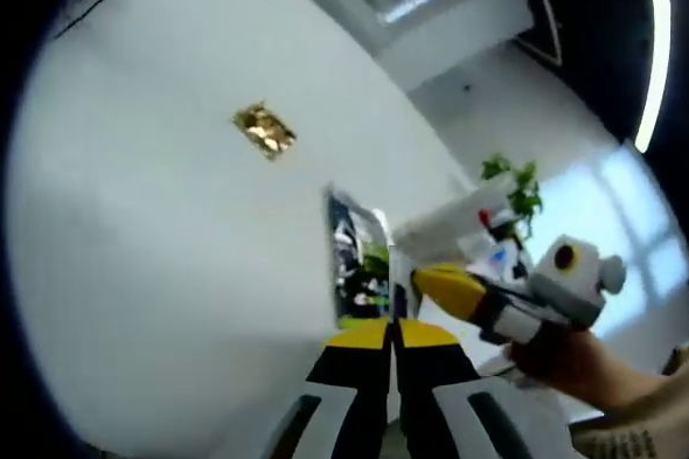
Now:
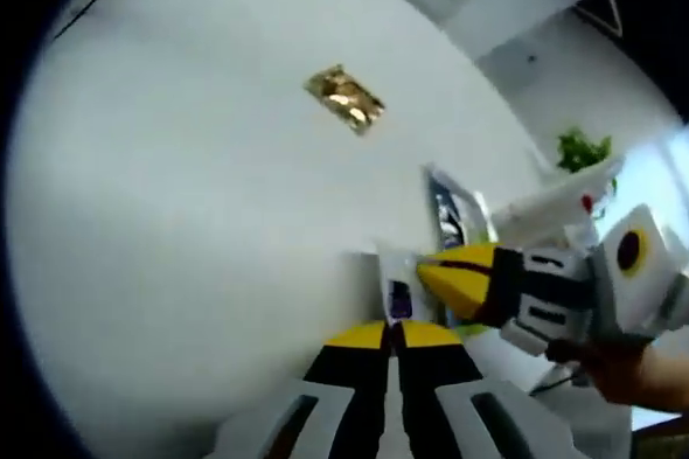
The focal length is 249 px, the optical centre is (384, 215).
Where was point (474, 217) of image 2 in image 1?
[372, 232]
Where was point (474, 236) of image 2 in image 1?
[370, 249]
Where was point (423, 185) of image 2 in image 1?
[323, 203]
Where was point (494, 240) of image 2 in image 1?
[392, 252]
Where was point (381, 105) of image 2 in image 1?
[292, 136]
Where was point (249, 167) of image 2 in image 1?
[185, 183]
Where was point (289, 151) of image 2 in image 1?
[214, 172]
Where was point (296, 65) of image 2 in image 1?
[227, 101]
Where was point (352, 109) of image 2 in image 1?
[267, 139]
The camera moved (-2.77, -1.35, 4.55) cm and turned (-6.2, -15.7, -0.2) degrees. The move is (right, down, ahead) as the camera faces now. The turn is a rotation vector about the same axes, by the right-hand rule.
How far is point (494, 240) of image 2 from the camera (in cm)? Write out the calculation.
Match in image 1: (392, 252)
Lens distortion: too large to triangulate
Depth by eye ~ 27.4 cm
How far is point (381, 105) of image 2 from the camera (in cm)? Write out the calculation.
Match in image 1: (292, 136)
Lens distortion: too large to triangulate
Depth by eye ~ 22.0 cm
